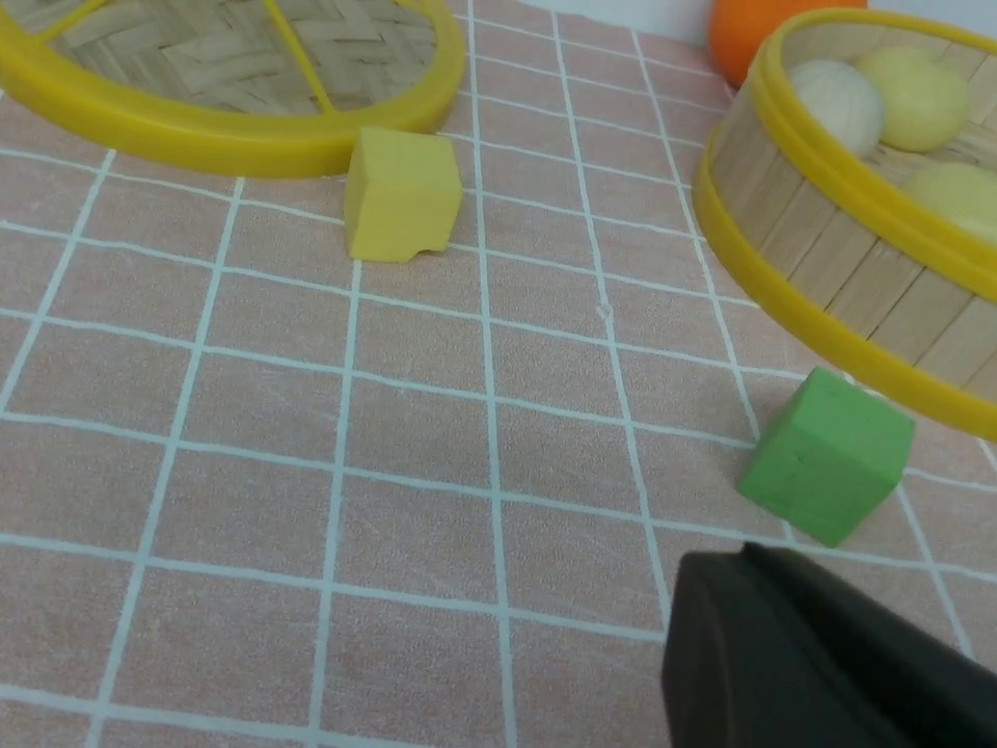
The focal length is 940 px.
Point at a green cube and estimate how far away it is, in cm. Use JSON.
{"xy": [827, 457], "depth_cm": 29.5}
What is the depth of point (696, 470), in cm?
32.3
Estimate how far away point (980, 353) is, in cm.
34.5
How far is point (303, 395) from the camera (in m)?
0.31
